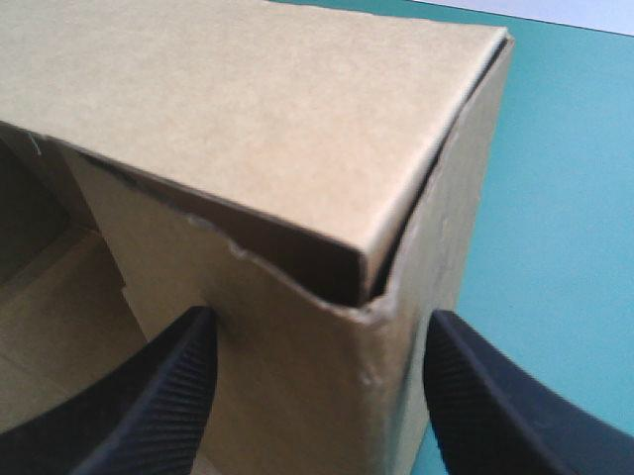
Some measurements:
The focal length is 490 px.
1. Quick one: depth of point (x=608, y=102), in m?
0.345 metres
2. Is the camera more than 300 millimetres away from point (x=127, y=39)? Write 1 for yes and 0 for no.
0
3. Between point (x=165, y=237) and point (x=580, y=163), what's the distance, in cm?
29.2 centimetres
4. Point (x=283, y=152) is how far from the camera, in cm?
9.8 centimetres
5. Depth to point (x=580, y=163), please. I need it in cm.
31.8 centimetres
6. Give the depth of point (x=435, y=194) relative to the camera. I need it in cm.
9.9 centimetres
